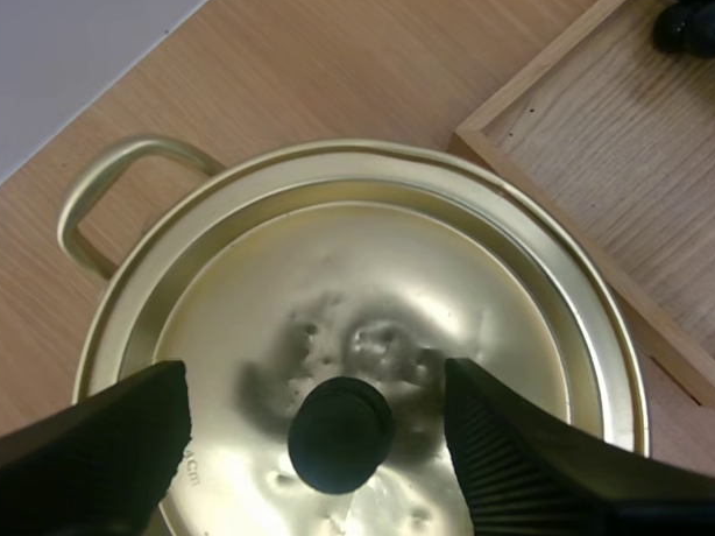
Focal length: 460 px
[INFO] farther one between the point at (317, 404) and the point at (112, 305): point at (112, 305)
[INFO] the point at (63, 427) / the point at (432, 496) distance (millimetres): 97
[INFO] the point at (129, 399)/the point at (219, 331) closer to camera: point at (129, 399)
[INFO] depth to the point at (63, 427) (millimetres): 74
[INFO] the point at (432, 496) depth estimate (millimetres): 129
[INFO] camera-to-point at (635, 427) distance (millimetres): 127
